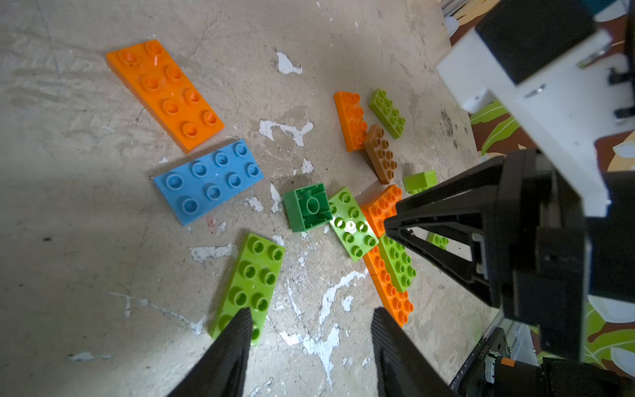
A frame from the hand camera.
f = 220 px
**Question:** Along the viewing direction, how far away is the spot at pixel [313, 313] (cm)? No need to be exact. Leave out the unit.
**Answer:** 19

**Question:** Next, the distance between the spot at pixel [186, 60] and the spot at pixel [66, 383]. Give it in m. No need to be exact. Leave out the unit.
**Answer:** 0.18

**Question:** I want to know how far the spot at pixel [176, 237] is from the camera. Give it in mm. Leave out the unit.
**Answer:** 139

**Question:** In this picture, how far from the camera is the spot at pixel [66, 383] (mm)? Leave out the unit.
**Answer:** 103

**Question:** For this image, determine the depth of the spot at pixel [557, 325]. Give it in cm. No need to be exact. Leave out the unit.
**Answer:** 9

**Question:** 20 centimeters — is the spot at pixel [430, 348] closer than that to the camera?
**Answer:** nope

